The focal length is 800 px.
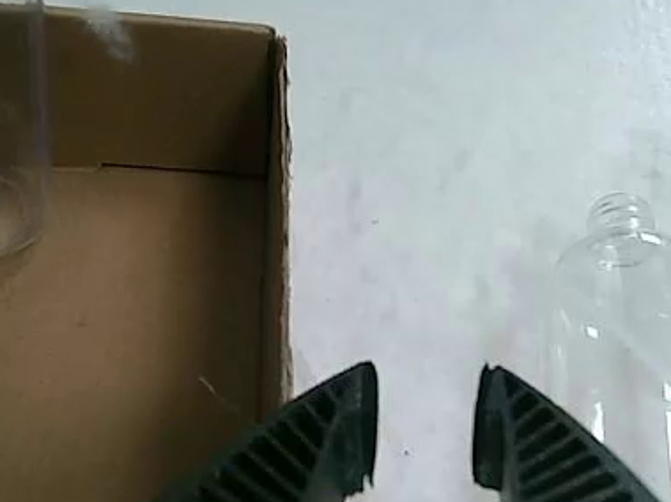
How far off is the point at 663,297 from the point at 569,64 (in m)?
0.13

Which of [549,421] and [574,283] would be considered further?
[574,283]

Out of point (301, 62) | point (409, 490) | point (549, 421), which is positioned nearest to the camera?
point (549, 421)

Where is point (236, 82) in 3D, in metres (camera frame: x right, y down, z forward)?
(-0.029, -0.049, 0.243)

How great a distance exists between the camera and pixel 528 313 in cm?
25.0

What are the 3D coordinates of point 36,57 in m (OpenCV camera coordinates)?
(-0.077, -0.050, 0.222)

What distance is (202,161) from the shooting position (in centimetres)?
26.7

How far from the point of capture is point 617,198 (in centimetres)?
29.4

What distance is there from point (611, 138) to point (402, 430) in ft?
0.55

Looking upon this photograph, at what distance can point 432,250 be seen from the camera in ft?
0.87

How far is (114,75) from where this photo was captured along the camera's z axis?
0.790ft

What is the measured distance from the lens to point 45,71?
233 mm

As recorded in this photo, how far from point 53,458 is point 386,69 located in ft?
0.65

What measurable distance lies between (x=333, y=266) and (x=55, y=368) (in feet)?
0.28

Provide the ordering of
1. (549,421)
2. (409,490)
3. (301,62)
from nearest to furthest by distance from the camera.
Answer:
(549,421) < (409,490) < (301,62)

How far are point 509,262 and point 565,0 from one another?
18.2 centimetres

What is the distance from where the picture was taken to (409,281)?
254 mm

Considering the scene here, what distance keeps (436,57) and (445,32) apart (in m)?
0.02

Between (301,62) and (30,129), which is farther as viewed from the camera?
(301,62)

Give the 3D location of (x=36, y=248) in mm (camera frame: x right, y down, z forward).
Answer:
(-87, 0, 245)

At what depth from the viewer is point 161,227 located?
10.08 inches

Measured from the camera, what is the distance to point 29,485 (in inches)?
7.81
